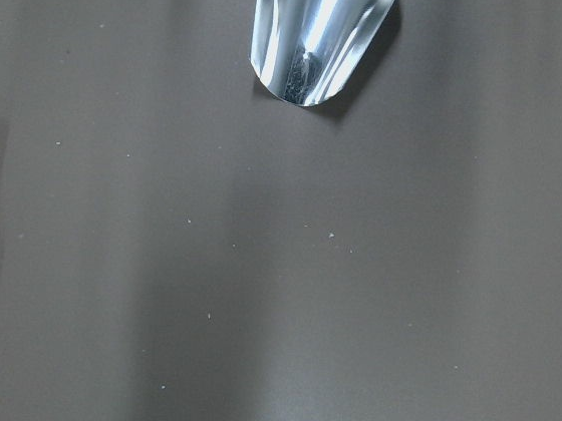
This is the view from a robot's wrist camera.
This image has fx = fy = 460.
The spot at pixel (167, 310) lies at roughly 334 millimetres from the camera.
The 3D distance between the spot at pixel (228, 207) and the spot at pixel (88, 55) comes to 161 millimetres.
The spot at pixel (228, 207) sits 336 millimetres from the camera.
The camera's distance to the spot at pixel (99, 302) comes out to 338 millimetres.
The estimated distance from the spot at pixel (104, 317) to the spot at pixel (525, 233) is 302 millimetres.
